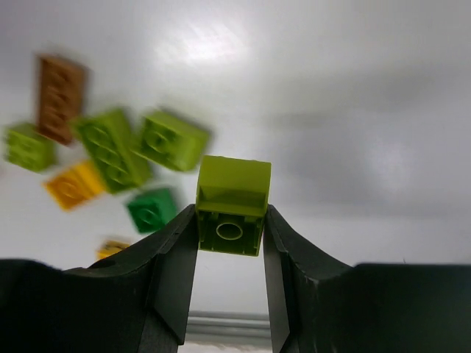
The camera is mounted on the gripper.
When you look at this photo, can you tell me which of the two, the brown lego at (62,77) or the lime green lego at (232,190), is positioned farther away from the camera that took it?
the brown lego
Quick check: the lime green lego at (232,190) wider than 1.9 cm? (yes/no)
yes
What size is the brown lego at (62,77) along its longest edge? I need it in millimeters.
approx. 65 mm
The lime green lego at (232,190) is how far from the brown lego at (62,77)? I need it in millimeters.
approx. 170 mm
